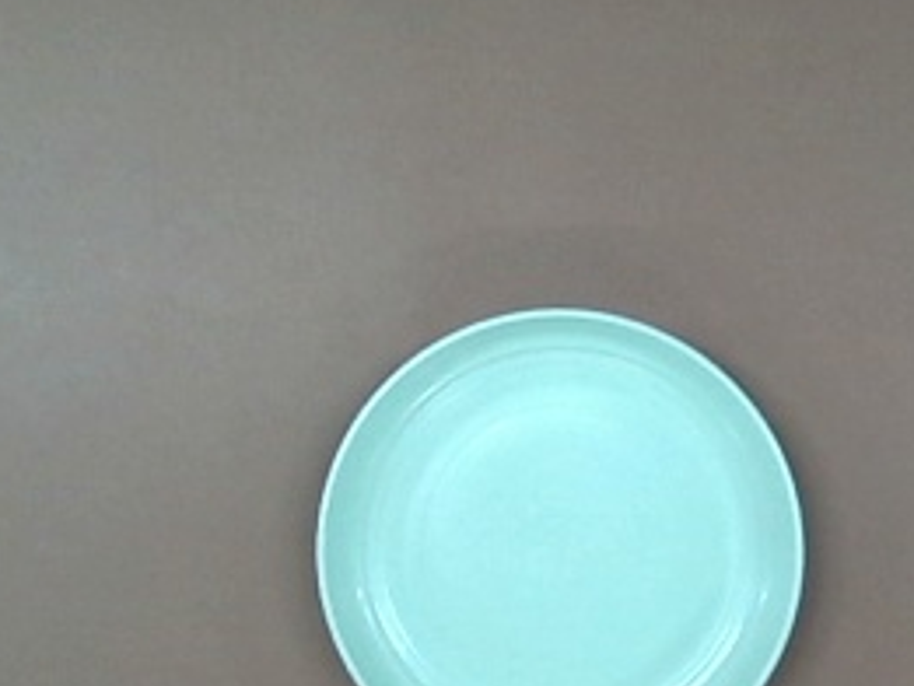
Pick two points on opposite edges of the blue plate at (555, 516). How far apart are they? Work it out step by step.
True span ≈ 19.7 cm
Edges: (320, 553), (800, 553)
Span in pixels = 800 − 320 = 480 px
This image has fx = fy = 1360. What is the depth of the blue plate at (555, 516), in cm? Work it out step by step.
Depth = focal length × true span / span in pixels = 1360 × 19.7 / 480 = 55.8 cm
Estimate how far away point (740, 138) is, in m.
0.56
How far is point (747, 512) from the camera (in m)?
0.56
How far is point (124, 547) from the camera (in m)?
0.59
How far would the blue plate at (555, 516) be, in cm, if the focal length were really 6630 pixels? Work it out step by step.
Depth = focal length × true span / span in pixels = 6630 × 19.7 / 480 = 272.1 cm
